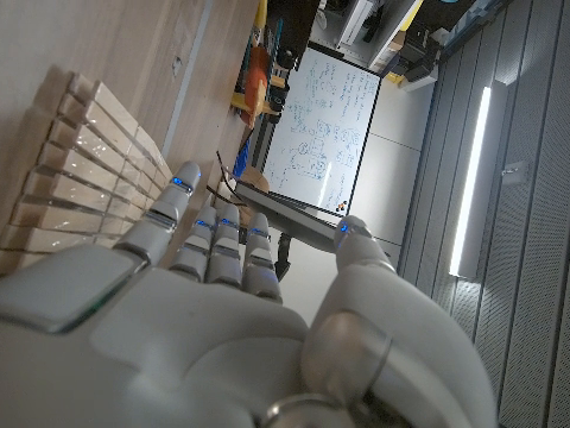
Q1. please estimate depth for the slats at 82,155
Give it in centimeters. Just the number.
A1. 13.0

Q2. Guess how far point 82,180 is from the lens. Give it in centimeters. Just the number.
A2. 13.4

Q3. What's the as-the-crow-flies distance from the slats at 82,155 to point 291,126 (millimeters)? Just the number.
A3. 2133

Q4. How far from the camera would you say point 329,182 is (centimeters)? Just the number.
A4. 219.0

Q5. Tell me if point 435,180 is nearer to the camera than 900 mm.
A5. No

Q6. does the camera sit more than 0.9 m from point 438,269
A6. Yes

